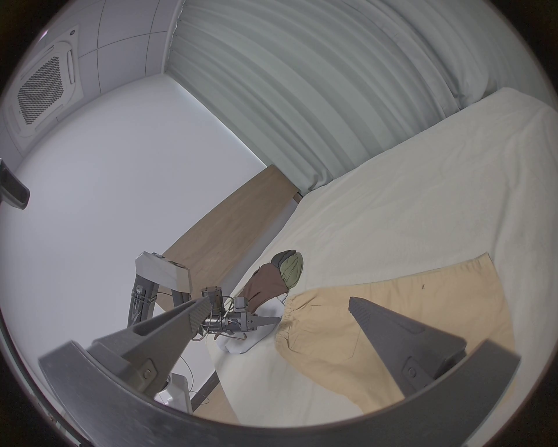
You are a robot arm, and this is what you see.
Range to the spot at pixel (157, 230)?
about 34.0 inches
Judging from the image, how far is the spot at pixel (305, 120) from the spot at pixel (357, 247)?
about 42.5 inches
distance from camera to the spot at pixel (357, 247)?
about 17.2 inches
If you measured straight from the spot at pixel (269, 205) to the spot at pixel (291, 300) with a ruler, what would you get?
about 39.4 inches
